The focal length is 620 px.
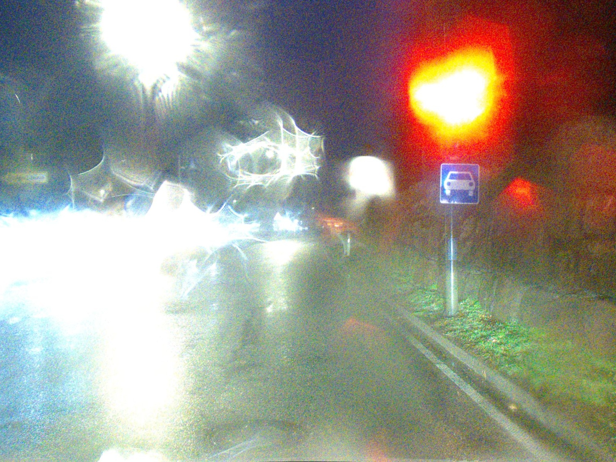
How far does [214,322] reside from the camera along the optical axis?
9.91m

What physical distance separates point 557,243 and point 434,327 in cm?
249

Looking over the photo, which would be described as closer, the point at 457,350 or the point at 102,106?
the point at 457,350

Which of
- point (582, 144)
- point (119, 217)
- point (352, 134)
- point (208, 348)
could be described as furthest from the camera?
point (119, 217)

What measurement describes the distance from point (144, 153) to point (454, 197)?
19101mm

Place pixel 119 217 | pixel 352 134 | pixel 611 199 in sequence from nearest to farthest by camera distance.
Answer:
pixel 611 199
pixel 352 134
pixel 119 217

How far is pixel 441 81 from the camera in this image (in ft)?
31.8

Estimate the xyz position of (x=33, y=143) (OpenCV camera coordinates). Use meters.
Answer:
(-8.23, -2.49, 18.56)

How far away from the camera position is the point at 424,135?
9690 mm

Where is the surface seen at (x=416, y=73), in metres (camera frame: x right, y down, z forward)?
(1.68, -2.33, 9.65)

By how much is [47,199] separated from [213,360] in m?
13.4

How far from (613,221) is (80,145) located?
53.9 feet

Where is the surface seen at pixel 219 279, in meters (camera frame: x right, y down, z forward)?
(-2.54, 1.32, 17.82)

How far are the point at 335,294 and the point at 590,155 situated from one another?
8.01 meters

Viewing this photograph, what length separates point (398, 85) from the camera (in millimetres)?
9768

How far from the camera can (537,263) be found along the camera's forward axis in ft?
25.8

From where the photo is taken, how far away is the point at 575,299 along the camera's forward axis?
666 cm

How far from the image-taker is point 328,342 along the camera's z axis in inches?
328

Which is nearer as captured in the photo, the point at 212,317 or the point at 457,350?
the point at 457,350

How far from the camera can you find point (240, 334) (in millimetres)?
8737

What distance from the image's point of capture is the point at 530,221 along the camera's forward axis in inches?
371

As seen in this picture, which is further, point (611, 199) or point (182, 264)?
point (182, 264)

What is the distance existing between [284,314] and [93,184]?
10.7m
